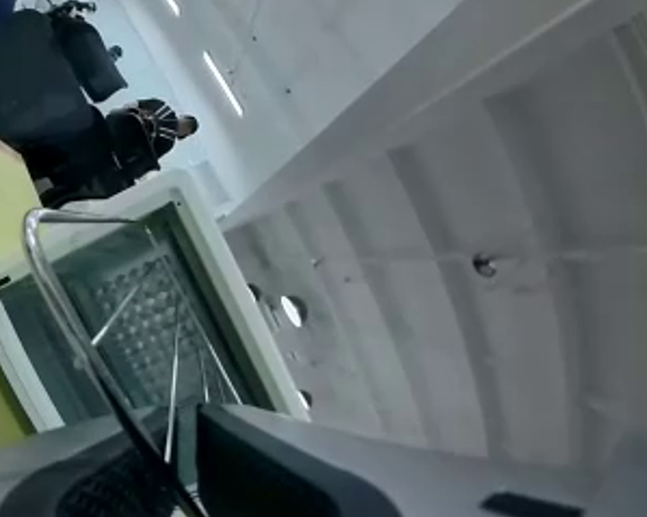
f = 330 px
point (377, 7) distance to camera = 261.6 centimetres
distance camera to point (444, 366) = 432.0 centimetres
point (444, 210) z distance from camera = 339.0 centimetres
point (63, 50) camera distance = 75.6 centimetres
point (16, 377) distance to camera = 20.2 centimetres
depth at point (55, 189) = 107.7 centimetres
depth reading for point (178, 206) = 28.8 centimetres
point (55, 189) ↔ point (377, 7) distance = 298.6 centimetres
